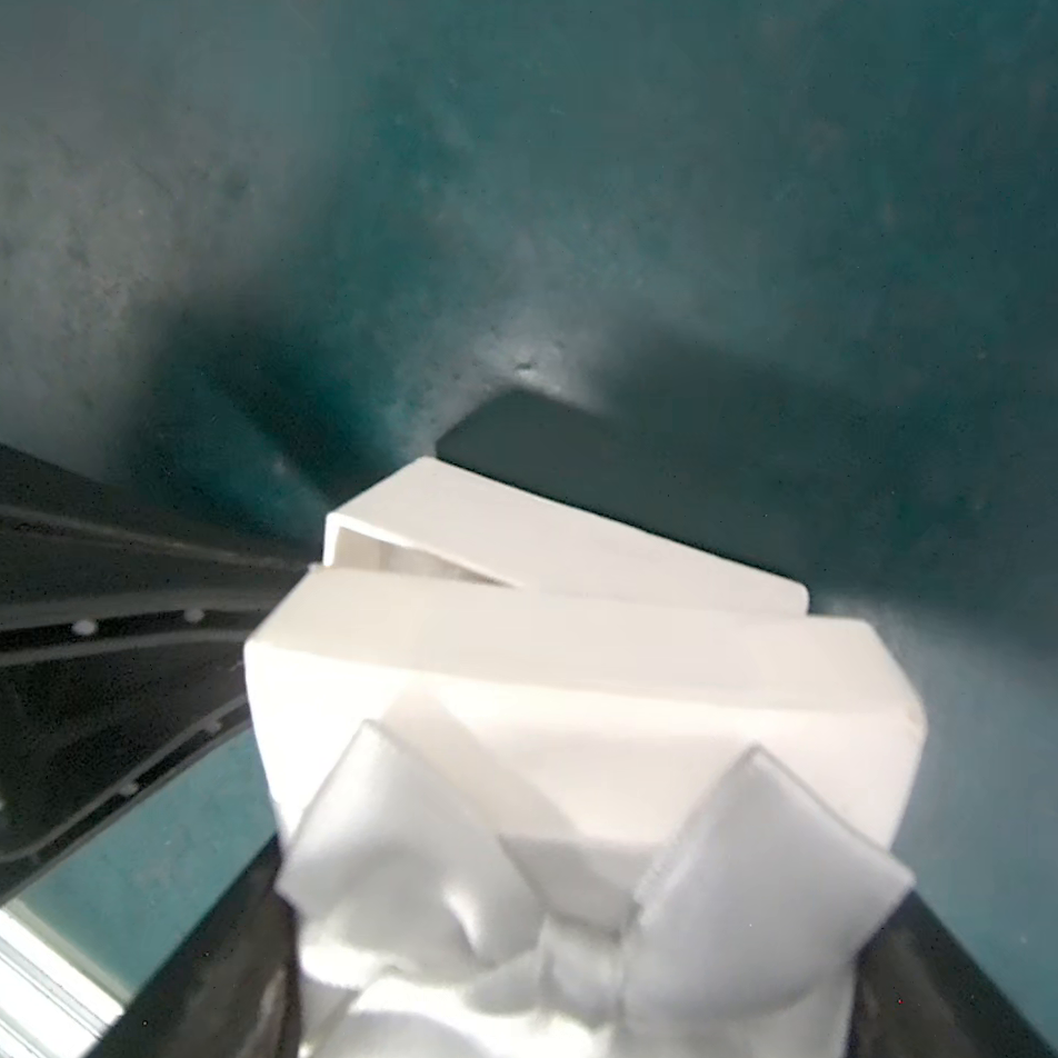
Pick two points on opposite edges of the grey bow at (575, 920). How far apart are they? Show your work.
Actual size ≈ 5.6 cm
Opposite edges: (290, 903), (865, 939)
Size in pixels = √((865 - 290)² + (939 - 903)²) = 576 px
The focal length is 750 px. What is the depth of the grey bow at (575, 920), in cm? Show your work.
Distance = focal length × actual size / size in pixels = 750 × 5.6 / 576 = 7.3 cm
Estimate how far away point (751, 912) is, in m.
0.07
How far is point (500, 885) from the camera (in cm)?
7.2
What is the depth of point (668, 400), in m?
0.13
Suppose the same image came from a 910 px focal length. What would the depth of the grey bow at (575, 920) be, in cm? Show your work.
Distance = focal length × actual size / size in pixels = 910 × 5.6 / 576 = 8.8 cm
